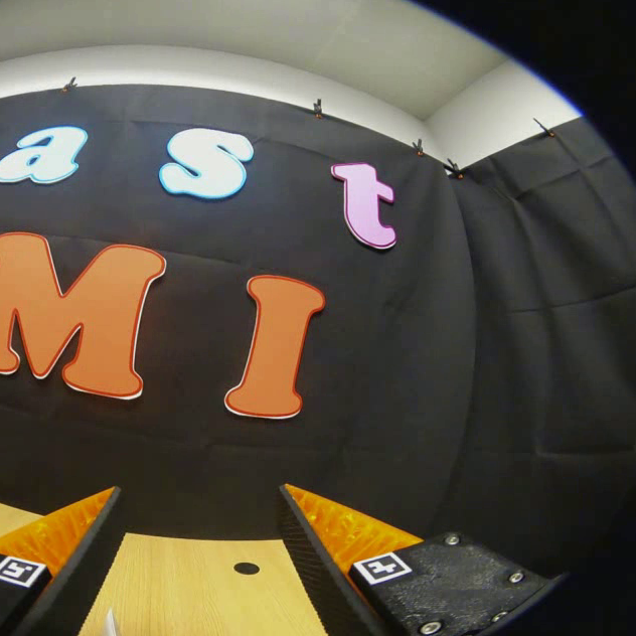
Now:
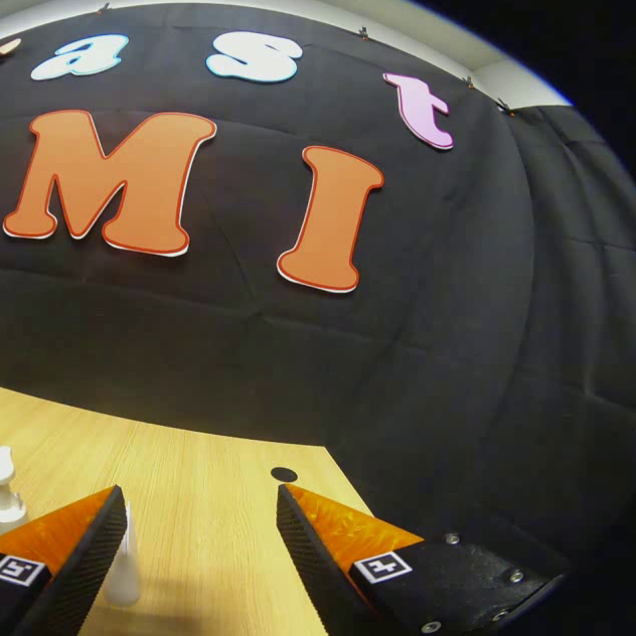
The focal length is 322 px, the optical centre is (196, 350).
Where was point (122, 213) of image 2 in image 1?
[80, 356]
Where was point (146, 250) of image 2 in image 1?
[104, 393]
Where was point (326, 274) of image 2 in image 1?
[271, 404]
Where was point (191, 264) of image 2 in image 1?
[146, 403]
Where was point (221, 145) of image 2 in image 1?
[171, 280]
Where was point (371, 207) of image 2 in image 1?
[313, 332]
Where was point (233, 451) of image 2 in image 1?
[198, 550]
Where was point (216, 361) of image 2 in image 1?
[174, 484]
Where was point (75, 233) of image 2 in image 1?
[37, 373]
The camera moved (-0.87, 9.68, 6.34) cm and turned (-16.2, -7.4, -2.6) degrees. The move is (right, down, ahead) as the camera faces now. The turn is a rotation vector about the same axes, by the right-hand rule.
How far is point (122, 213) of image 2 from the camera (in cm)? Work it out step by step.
Same point in image 1: (80, 356)
Lens distortion: too large to triangulate
Depth by eye ≈ 46.1 cm
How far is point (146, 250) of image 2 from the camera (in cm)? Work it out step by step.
Same point in image 1: (104, 393)
Lens distortion: too large to triangulate
Depth by eye ≈ 48.3 cm
